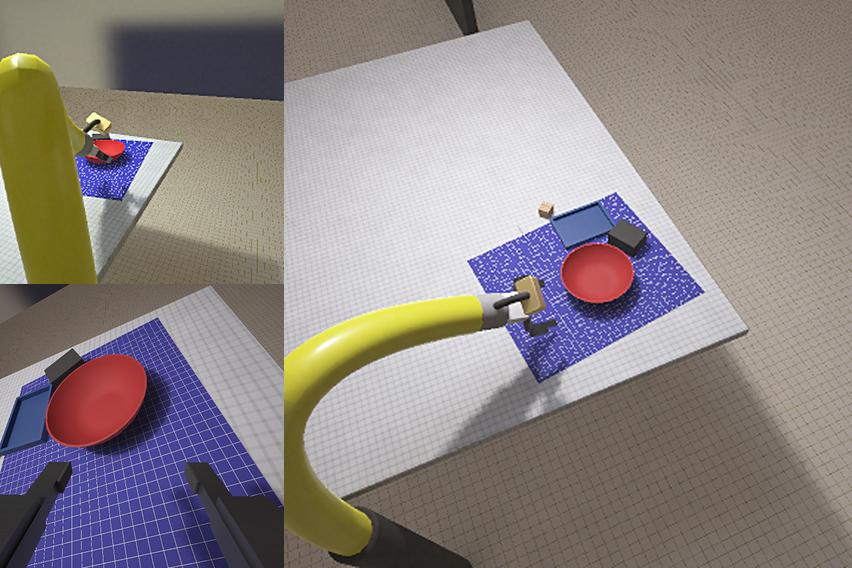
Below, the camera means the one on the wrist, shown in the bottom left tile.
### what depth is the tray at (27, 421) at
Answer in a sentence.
The tray at (27, 421) appears at a camera distance of 12.6 inches.

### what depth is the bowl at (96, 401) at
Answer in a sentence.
The bowl at (96, 401) appears at a camera distance of 11.2 inches.

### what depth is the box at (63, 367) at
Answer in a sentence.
The box at (63, 367) appears at a camera distance of 12.0 inches.

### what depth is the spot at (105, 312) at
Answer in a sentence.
The spot at (105, 312) appears at a camera distance of 89.3 inches.

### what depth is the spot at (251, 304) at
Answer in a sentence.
The spot at (251, 304) appears at a camera distance of 57.6 inches.

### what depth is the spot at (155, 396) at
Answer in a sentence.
The spot at (155, 396) appears at a camera distance of 10.1 inches.

